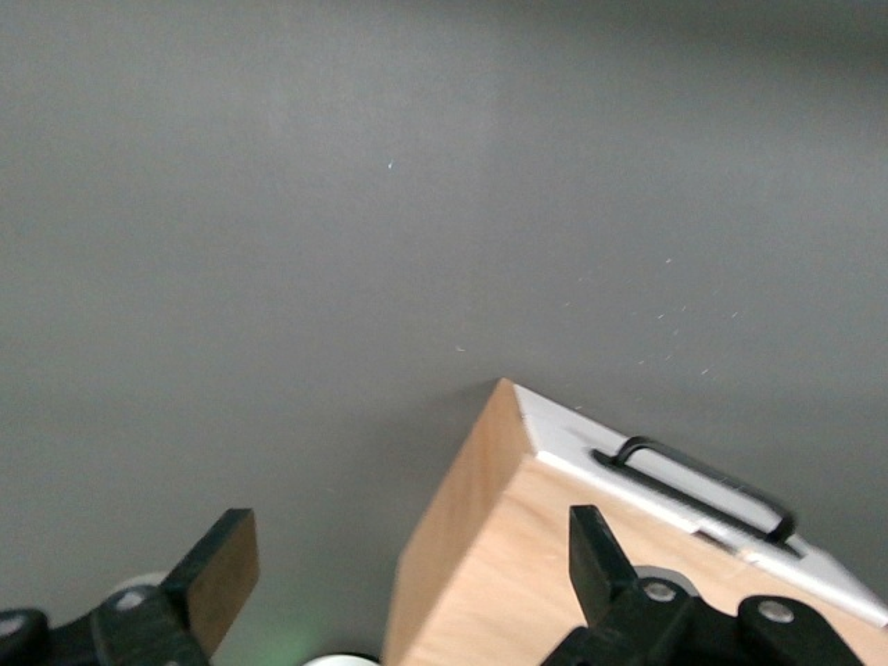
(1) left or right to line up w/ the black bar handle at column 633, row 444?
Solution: right
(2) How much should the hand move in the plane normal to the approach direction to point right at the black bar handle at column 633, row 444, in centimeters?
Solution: right: 16.2, down: 4.9
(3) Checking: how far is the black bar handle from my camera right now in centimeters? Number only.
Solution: 44.0
